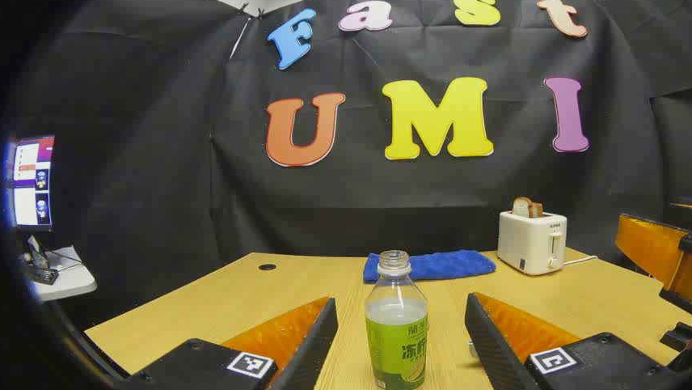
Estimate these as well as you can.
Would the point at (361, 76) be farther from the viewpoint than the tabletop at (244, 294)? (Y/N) Y.
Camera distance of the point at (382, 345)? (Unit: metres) 0.185m.
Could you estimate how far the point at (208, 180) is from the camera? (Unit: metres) 0.891m.
